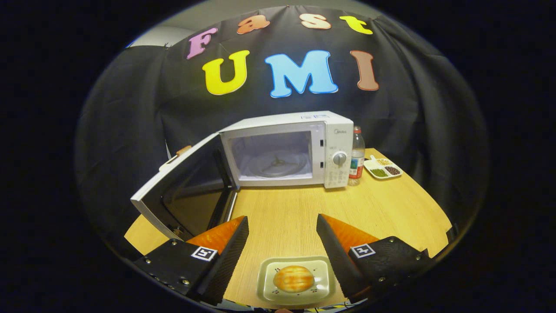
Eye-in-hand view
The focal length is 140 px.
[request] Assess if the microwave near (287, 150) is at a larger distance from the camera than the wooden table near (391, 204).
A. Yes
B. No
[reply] A
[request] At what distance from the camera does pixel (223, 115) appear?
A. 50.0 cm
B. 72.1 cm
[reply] B
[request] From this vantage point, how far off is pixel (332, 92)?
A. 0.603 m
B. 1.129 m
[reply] A
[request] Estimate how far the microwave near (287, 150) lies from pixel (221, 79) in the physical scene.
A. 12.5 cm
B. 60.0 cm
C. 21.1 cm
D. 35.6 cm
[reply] B
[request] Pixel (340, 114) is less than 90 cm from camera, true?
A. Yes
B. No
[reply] A
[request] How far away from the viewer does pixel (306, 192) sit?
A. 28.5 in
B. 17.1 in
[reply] B
